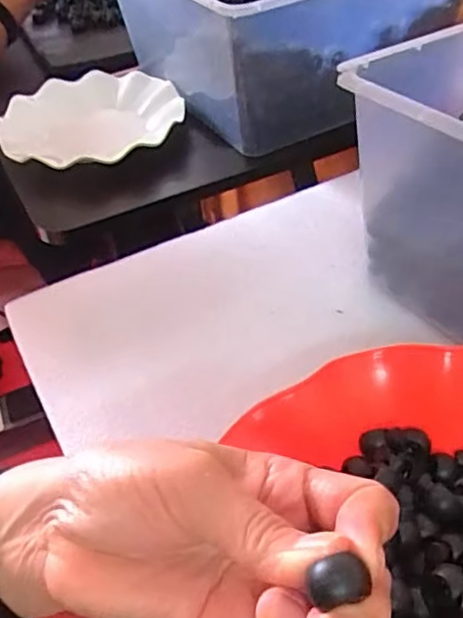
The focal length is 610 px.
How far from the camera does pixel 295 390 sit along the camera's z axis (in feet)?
0.97

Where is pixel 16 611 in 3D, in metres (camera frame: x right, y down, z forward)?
(-0.082, 0.115, 0.233)

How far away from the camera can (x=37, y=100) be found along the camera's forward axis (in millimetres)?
668

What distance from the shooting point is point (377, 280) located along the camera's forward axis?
0.43 m

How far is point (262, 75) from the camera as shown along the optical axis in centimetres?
54.2

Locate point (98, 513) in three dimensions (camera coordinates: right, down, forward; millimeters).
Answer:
(-44, 68, 202)

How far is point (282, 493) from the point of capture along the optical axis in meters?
0.21

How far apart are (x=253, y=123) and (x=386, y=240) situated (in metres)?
0.22

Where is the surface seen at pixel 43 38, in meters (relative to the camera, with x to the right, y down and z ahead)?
(-0.238, -0.343, 0.810)

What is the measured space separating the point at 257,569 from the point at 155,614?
0.05 m

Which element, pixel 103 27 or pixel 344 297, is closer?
pixel 344 297

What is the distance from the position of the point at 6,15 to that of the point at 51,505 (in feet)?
2.29

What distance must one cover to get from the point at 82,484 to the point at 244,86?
1.368 feet

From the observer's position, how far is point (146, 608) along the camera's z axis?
20.5cm

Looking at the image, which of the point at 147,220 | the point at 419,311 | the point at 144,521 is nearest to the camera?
the point at 144,521

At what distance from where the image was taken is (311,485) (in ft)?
0.71

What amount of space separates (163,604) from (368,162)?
0.967 ft

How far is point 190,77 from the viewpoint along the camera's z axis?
2.146 ft

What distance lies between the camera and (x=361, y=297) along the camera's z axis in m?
0.43

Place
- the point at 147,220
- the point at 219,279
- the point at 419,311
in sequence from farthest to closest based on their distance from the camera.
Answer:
the point at 147,220 → the point at 219,279 → the point at 419,311

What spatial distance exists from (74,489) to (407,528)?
0.481 ft

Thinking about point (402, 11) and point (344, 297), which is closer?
point (344, 297)

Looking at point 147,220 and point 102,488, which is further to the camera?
point 147,220
